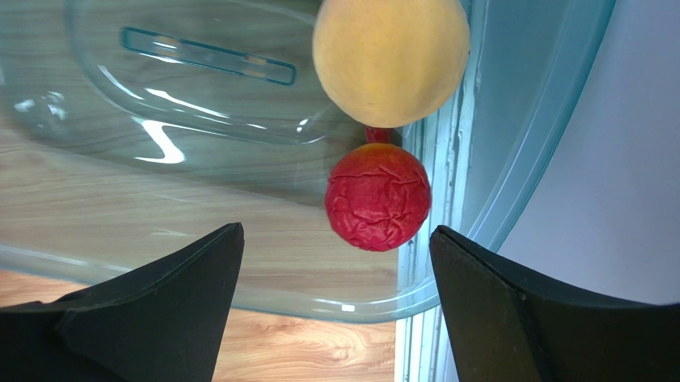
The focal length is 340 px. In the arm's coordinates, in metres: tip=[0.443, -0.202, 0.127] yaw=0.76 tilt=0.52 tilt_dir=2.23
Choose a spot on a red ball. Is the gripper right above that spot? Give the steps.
Red ball: pixel (377, 196)
Where the gripper would land: (330, 184)
Error right in the picture ~ 0.026 m
Error up in the picture ~ -0.003 m
Picture right, in the arm's axes = (cos(yaw), sin(yaw)) = (cos(0.76), sin(0.76)) = (0.725, 0.689)
Picture up, in the arm's axes = (-sin(yaw), cos(yaw)) = (-0.689, 0.725)
Move = error right * picture right + error up * picture up = 0.026 * (0.725, 0.689) + (-0.003) * (-0.689, 0.725) = (0.021, 0.016) m
New position = tip + move = (0.443, -0.202) + (0.021, 0.016) = (0.464, -0.186) m
Distance to move = sqrt(0.021**2 + 0.016**2) = 0.026 m
Lined up (within 0.02 m)? 0.026 >= 0.02, so no
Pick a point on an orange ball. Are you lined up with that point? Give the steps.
Orange ball: pixel (391, 58)
Where the gripper would land: (330, 184)
Error right in the picture ~ 0.027 m
Error up in the picture ~ 0.069 m
Picture right, in the arm's axes = (cos(yaw), sin(yaw)) = (cos(0.76), sin(0.76)) = (0.725, 0.689)
Picture up, in the arm's axes = (-sin(yaw), cos(yaw)) = (-0.689, 0.725)
Move = error right * picture right + error up * picture up = 0.027 * (0.725, 0.689) + 0.069 * (-0.689, 0.725) = (-0.028, 0.069) m
New position = tip + move = (0.443, -0.202) + (-0.028, 0.069) = (0.415, -0.133) m
Distance to move = sqrt((-0.028)**2 + 0.069**2) = 0.074 m
Lined up (within 0.02 m)? 0.074 >= 0.02, so no
